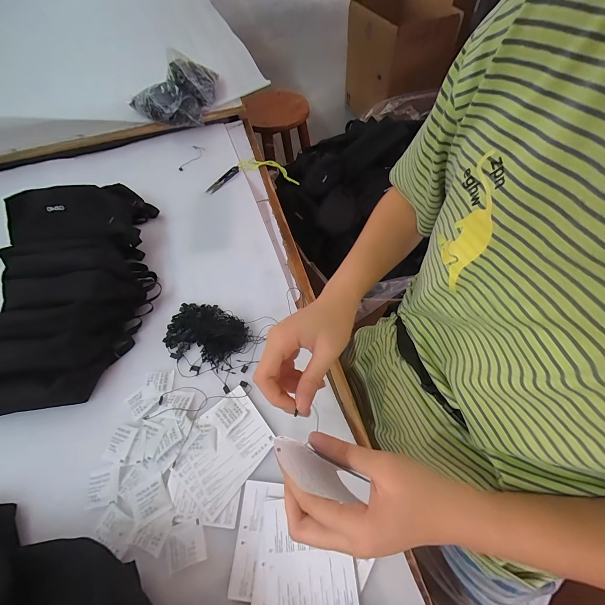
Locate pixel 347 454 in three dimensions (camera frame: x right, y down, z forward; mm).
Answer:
(34, 114, 217)

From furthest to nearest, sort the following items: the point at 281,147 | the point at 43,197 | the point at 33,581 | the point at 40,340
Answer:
1. the point at 281,147
2. the point at 43,197
3. the point at 40,340
4. the point at 33,581

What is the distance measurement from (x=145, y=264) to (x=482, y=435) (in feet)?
1.77

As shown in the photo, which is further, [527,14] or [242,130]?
[242,130]

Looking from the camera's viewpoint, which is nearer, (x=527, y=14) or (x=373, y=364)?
(x=527, y=14)

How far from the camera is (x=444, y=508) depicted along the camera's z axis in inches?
7.67

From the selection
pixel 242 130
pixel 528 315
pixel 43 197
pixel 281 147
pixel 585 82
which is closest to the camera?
pixel 585 82

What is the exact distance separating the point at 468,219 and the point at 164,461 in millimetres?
412

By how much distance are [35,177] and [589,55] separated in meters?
0.96

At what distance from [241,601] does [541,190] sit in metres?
0.43

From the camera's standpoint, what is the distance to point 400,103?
3.205ft

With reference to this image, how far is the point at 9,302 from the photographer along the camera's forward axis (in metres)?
0.41

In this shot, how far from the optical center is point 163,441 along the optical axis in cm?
35.7

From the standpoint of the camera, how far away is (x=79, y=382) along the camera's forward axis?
391 millimetres

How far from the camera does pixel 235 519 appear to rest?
31.8 cm

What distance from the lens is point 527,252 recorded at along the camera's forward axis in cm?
19.7

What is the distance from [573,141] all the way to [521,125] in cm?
3.5

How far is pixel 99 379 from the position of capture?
412mm

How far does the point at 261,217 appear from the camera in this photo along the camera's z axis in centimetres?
57.7

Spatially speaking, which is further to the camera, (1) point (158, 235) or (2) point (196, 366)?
(1) point (158, 235)

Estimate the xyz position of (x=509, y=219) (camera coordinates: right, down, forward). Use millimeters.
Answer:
(143, -57, 200)

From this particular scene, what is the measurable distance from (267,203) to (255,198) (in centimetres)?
2.8

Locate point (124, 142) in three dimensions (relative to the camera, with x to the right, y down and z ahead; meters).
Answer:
(-0.441, -0.397, 0.719)
